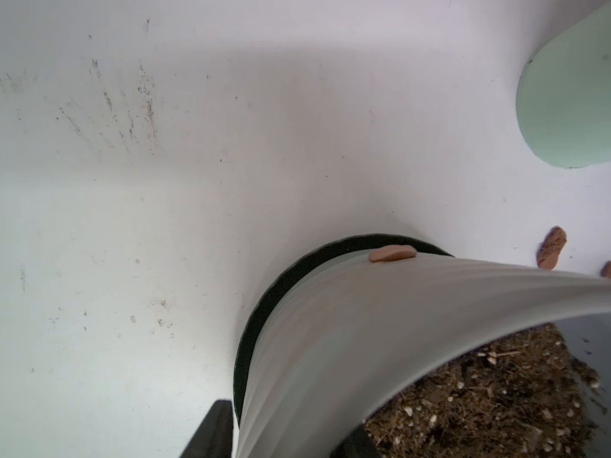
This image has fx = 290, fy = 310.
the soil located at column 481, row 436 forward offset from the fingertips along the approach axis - 0.03 meters
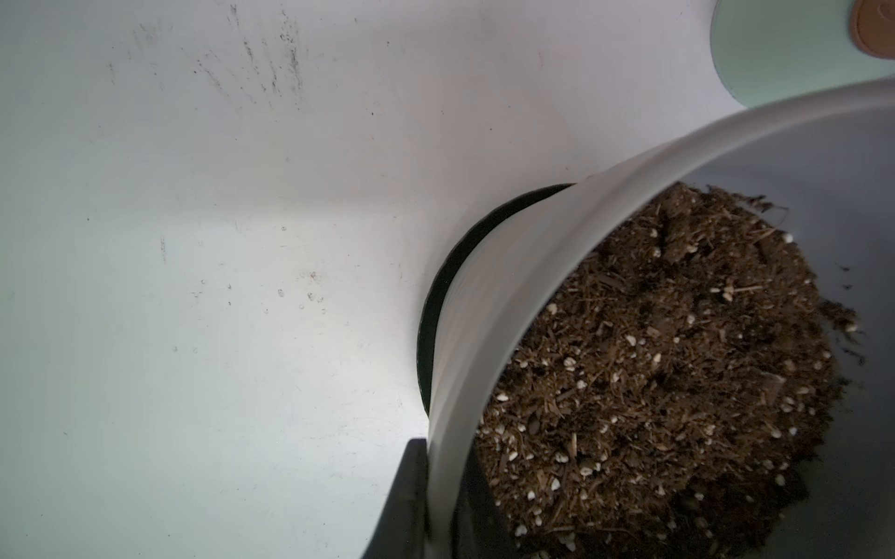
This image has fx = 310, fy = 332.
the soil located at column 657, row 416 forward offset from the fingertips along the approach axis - 0.04 meters
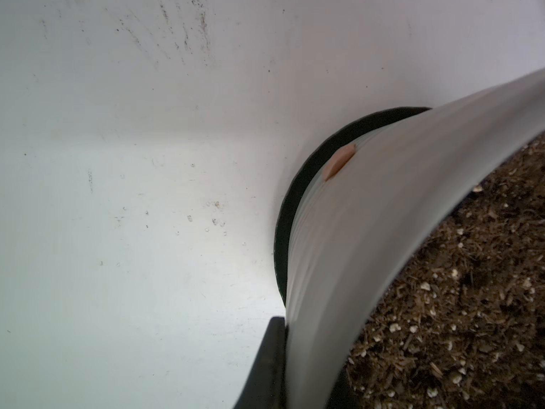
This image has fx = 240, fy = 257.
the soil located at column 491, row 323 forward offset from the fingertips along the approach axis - 0.03 meters
